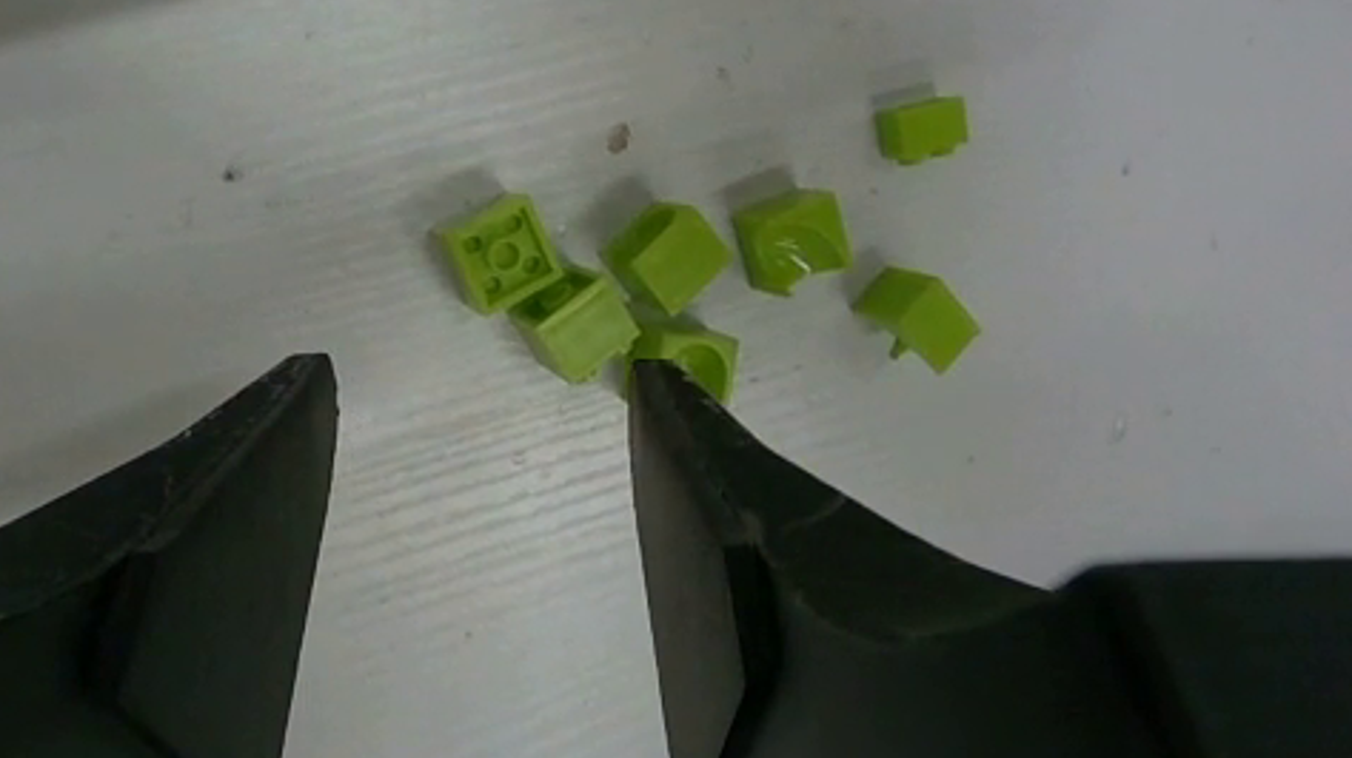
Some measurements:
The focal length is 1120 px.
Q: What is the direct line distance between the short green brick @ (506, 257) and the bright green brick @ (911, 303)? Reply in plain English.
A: I'd say 8 centimetres.
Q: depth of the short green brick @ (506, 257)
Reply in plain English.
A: Estimated at 19 centimetres.
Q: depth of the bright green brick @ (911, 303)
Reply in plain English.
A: The camera is 22 centimetres from the bright green brick @ (911, 303).
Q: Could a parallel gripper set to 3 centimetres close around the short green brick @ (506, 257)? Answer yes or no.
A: Yes
